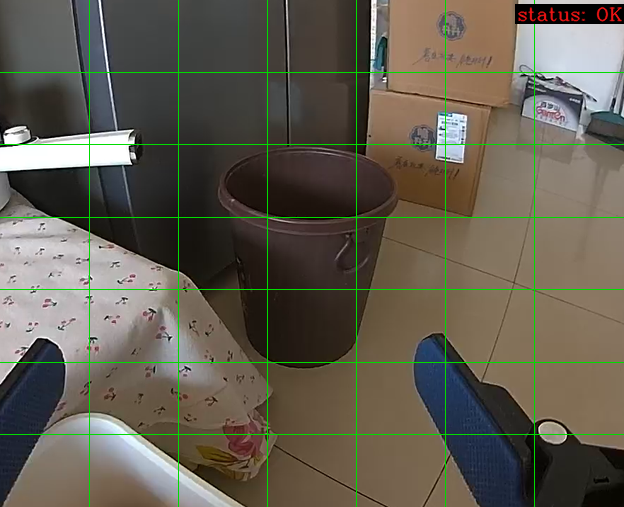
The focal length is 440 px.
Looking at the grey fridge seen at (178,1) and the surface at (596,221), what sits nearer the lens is the grey fridge seen at (178,1).
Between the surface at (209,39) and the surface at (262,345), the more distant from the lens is the surface at (262,345).
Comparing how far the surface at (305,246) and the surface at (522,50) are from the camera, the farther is the surface at (522,50).
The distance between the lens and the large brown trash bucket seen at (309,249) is 543 mm.
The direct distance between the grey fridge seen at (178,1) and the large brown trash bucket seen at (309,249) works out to 393 mm.
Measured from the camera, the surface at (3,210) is 484 mm away.
